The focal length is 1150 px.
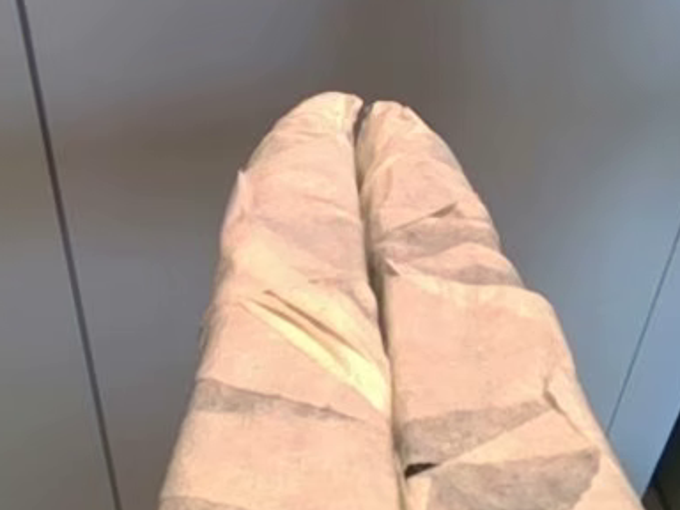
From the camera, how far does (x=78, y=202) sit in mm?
704

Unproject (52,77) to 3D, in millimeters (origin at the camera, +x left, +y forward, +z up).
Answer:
(162, 628, 99)

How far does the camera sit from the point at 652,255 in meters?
0.879

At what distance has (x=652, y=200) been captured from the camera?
0.833 m

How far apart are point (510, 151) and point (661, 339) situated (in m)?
0.287

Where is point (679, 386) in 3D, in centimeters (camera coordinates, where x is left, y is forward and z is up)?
(-29.0, 102.4, -11.3)

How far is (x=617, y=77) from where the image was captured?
0.733m

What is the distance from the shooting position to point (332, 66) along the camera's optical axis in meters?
0.671

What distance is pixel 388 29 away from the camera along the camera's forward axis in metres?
0.660

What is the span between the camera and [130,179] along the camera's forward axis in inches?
27.55

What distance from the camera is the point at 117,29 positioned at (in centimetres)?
61.6

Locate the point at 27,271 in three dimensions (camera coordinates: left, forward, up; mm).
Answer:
(206, 739, -11)

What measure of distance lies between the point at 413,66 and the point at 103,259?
0.238m

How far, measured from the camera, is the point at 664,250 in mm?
880
